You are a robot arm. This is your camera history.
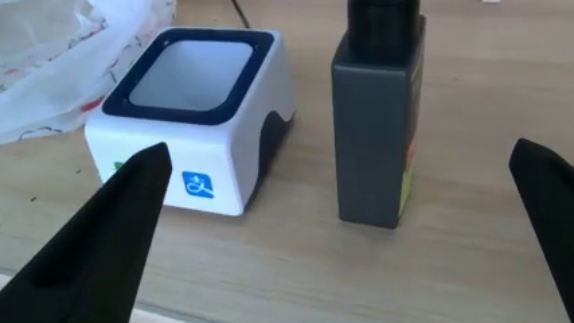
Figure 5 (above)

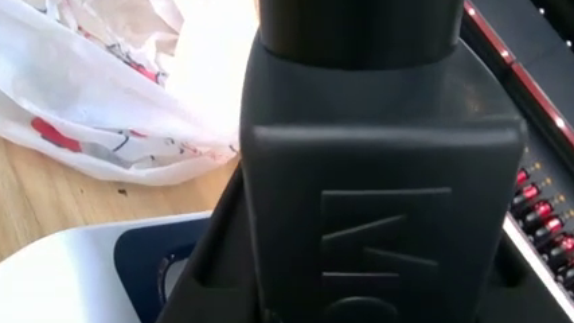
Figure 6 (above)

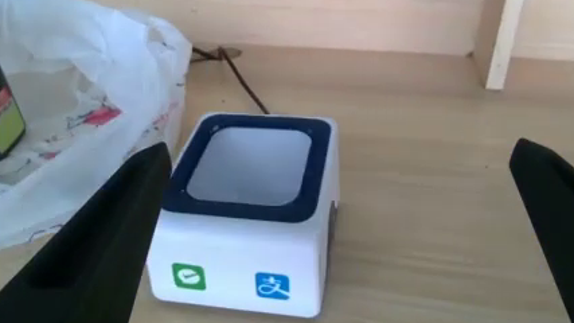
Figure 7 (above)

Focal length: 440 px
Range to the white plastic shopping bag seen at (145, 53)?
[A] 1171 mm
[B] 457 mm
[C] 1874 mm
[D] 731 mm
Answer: B
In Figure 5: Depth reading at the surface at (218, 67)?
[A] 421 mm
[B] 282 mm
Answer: B
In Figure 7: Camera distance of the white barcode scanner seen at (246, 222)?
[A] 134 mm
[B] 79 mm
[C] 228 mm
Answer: C
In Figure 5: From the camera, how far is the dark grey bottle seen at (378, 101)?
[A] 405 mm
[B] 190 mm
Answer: B
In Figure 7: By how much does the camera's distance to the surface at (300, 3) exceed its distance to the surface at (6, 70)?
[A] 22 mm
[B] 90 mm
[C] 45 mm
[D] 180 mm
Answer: B
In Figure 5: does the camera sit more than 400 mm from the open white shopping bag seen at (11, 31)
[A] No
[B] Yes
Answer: B
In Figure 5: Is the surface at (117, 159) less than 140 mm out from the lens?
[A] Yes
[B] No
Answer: B
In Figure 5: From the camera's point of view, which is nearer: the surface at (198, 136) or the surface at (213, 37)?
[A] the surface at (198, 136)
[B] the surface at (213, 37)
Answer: A
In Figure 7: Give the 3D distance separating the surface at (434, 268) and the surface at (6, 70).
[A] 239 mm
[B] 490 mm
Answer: B
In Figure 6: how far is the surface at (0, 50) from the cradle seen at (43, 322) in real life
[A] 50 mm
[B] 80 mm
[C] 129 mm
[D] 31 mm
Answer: C
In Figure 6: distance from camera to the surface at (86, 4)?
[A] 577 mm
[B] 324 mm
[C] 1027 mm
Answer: B
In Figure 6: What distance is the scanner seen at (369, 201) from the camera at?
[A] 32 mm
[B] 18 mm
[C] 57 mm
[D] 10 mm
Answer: C
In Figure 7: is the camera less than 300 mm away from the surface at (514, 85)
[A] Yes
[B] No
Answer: B
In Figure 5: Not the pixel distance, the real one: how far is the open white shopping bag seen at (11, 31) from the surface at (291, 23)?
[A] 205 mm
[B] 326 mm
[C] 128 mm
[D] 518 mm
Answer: B
